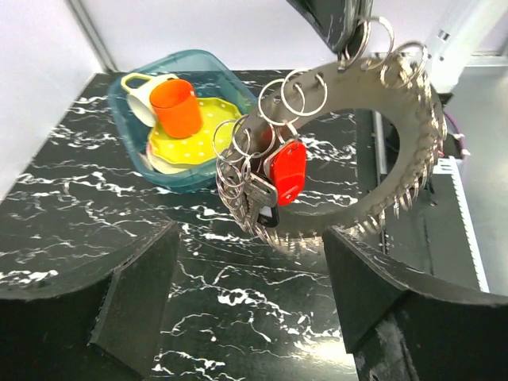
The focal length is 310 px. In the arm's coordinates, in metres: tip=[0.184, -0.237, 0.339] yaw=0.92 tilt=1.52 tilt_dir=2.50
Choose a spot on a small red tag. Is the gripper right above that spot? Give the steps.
Small red tag: at (288, 164)
Spot straight below the gripper: (288, 356)
Gap right in the image ≈ 0.021 m
Gap up in the image ≈ 0.034 m
Image right, in the arm's axes = (cos(yaw), sin(yaw)) = (cos(0.92), sin(0.92)) = (0.606, 0.796)
Image up, in the arm's axes = (-sin(yaw), cos(yaw)) = (-0.796, 0.606)
Move = gap right × image right + gap up × image up = 0.021 × (0.606, 0.796) + 0.034 × (-0.796, 0.606) = (-0.014, 0.037) m
Goal = tip + move = (0.184, -0.237) + (-0.014, 0.037) = (0.170, -0.200) m
Length of the move = √((-0.014)² + 0.037²) = 0.040 m
Lined up (within 0.02 m)? 0.040 ≥ 0.02, so no
